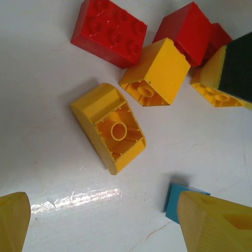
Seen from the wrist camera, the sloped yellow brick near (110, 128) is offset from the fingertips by 0.005 m to the right.
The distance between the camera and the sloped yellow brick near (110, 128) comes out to 0.140 m.
